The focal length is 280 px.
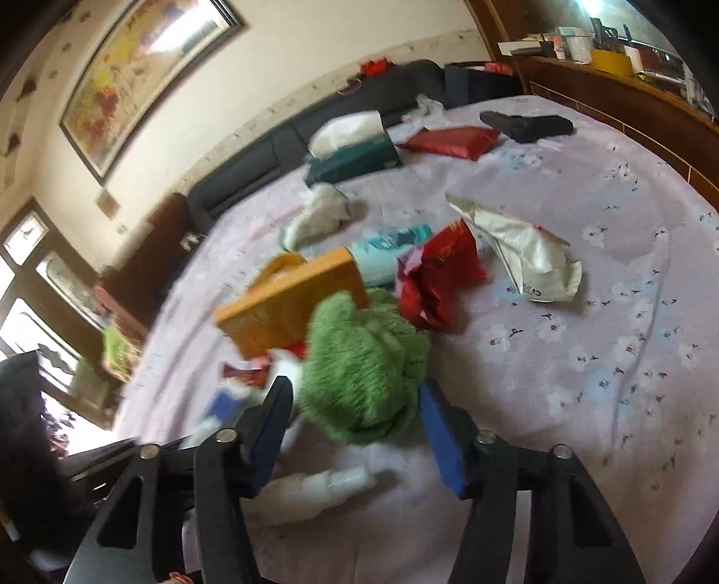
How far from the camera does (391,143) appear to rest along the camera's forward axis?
13.13 inches

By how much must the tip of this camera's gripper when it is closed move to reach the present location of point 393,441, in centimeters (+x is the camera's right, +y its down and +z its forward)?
(2.2, 3.9, 1.9)

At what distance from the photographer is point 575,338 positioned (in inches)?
5.01

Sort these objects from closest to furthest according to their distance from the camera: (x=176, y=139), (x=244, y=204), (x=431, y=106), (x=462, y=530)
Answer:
(x=462, y=530) < (x=244, y=204) < (x=431, y=106) < (x=176, y=139)

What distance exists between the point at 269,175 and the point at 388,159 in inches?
50.77

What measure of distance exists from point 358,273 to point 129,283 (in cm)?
178.1

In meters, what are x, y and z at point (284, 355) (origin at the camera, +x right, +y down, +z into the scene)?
(-0.046, 0.029, 0.179)

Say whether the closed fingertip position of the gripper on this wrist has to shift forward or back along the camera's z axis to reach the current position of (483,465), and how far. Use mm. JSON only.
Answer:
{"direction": "back", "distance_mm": 67}

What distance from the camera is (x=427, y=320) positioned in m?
0.162

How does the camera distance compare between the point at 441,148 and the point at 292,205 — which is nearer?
the point at 441,148

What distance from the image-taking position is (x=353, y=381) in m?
0.110

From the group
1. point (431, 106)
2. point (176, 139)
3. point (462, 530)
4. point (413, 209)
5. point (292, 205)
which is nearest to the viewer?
point (462, 530)

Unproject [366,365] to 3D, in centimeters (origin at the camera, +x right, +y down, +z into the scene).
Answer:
(0.5, 2.2, 11.0)

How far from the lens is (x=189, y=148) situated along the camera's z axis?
145.1 centimetres

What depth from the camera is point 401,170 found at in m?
0.336

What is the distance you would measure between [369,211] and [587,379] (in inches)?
11.34

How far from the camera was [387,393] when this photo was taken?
0.109 metres

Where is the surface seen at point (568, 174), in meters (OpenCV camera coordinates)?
(0.235, -0.151, 0.206)

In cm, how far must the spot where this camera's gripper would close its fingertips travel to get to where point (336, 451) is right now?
6.2

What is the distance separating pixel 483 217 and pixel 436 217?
91 mm

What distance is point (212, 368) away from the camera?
0.903 ft

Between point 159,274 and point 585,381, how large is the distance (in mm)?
2007

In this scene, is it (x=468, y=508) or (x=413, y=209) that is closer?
(x=468, y=508)

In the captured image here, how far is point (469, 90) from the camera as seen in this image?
76.1 cm

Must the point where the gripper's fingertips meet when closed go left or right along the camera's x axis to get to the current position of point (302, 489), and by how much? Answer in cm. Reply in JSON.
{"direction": "left", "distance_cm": 3.0}

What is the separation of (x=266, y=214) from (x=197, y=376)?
13.96 inches

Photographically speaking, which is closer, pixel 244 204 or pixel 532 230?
pixel 532 230
